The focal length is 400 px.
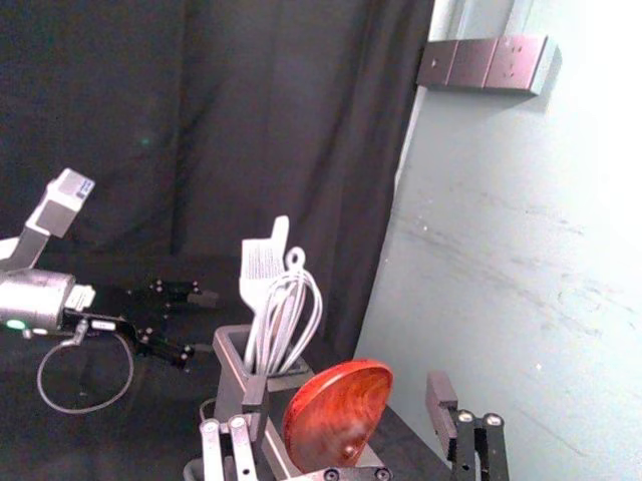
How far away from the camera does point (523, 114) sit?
70.5cm

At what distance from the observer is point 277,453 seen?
22.6cm

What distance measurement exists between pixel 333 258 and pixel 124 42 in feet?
2.074

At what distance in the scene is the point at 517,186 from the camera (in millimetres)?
714

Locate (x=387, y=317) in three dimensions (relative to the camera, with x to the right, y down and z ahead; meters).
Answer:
(0.168, 0.189, 0.985)

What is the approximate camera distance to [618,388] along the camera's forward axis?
23.09 inches

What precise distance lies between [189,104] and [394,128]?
0.445 metres

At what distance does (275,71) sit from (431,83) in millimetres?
326

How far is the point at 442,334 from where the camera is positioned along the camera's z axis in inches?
33.31

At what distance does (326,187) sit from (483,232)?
1.190ft

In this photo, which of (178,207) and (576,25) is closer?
(576,25)

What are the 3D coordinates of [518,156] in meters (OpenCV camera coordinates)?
(0.359, -0.154, 0.712)

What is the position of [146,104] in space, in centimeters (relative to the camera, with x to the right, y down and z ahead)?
(-31.4, -24.8, 71.1)

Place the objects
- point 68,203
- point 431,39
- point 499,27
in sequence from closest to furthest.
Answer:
1. point 68,203
2. point 499,27
3. point 431,39

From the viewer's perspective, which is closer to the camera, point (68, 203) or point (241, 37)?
point (68, 203)

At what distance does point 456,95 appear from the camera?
0.818 metres

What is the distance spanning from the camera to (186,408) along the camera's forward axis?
1.488 feet

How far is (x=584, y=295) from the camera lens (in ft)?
2.051

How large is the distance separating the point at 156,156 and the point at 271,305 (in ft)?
1.902

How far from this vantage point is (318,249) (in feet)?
3.266

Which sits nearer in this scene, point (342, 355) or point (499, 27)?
point (499, 27)

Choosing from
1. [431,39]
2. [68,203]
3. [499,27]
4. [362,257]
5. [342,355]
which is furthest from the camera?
[342,355]

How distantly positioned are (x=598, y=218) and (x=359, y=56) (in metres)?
0.555
